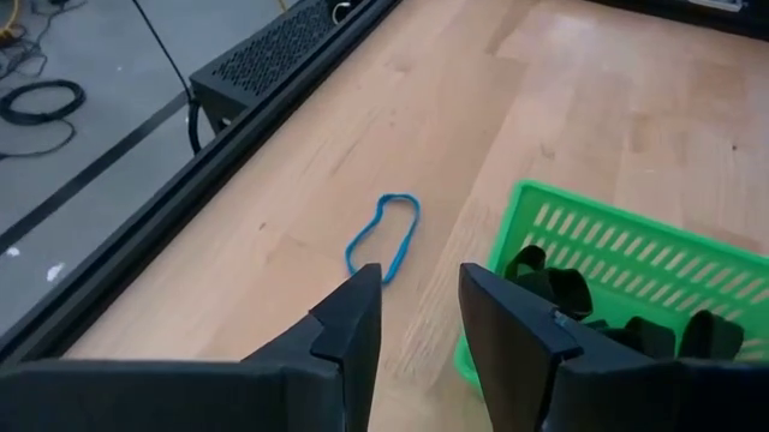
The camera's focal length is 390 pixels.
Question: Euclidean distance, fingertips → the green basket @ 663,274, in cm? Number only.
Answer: 16.9

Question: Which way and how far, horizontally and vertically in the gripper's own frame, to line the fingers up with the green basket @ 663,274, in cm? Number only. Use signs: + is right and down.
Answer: (13.8, 4.3)

